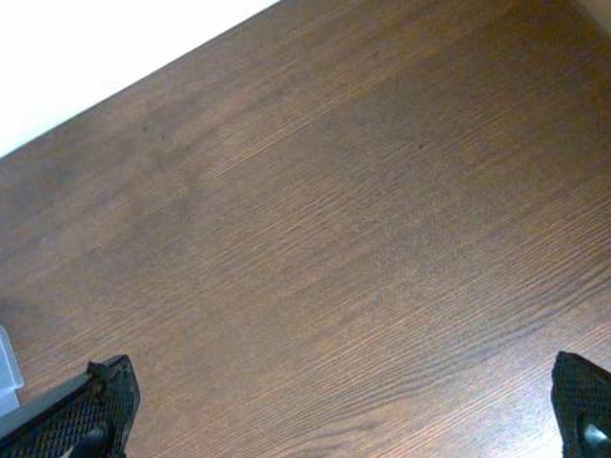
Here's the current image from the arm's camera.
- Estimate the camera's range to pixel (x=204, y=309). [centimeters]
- 39.5 cm
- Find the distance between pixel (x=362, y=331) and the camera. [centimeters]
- 36.4 cm
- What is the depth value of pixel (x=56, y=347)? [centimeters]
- 41.2 cm
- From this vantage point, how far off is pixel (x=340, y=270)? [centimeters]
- 38.0 cm
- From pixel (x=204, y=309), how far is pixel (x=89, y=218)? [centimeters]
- 15.9 cm
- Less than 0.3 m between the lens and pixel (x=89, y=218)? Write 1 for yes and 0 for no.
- 0
